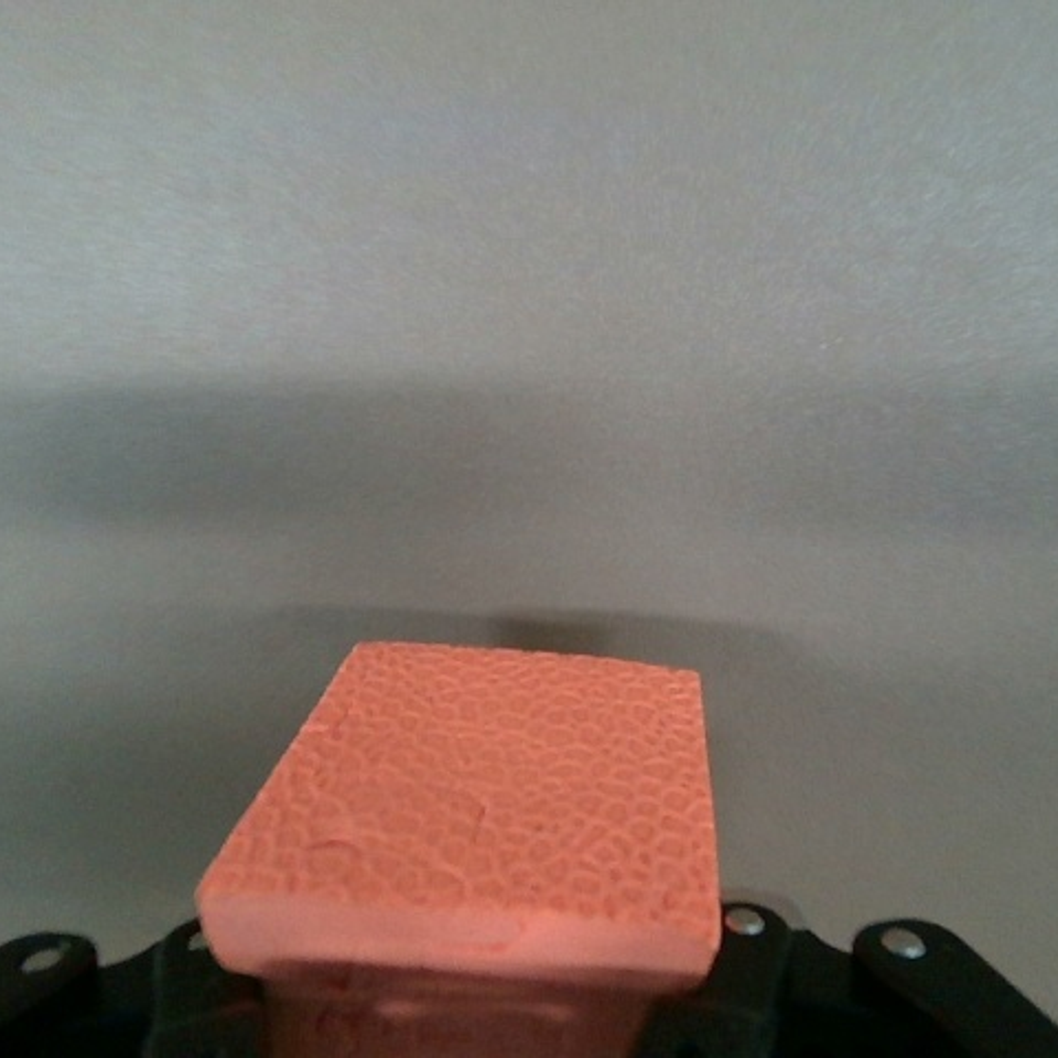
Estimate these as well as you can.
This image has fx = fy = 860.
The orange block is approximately 0.062m in width.
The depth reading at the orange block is 0.116m.
